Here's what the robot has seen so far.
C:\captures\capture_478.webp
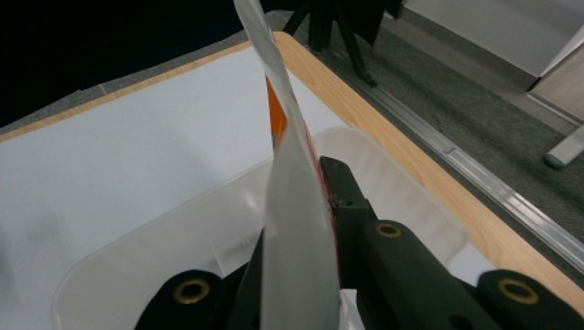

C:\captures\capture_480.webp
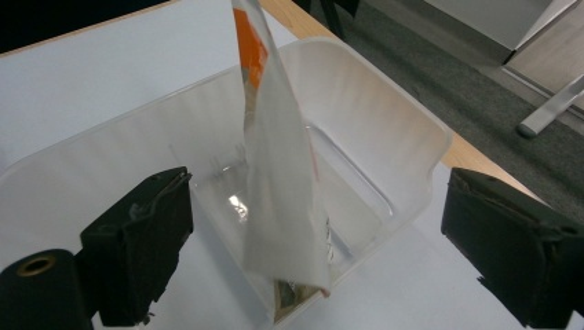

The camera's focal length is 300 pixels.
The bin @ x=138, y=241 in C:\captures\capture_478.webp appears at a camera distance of 201mm.
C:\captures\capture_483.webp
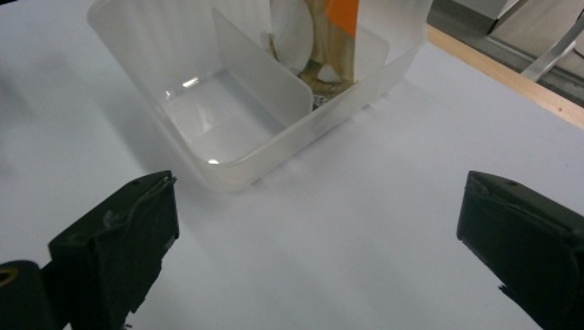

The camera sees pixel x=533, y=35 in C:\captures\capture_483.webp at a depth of 1410mm.
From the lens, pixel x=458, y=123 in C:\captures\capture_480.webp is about 1166mm away.
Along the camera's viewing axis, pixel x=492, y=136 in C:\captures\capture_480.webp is 1139mm out.
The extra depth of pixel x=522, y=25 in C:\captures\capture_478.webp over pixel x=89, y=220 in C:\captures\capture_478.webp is 927mm.
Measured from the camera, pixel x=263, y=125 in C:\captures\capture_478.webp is 364mm away.
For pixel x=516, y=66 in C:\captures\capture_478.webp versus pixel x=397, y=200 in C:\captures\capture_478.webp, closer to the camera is pixel x=397, y=200 in C:\captures\capture_478.webp.
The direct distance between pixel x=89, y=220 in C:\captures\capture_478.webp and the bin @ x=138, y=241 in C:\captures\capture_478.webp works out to 133mm.
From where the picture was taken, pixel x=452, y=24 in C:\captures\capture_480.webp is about 1420mm away.
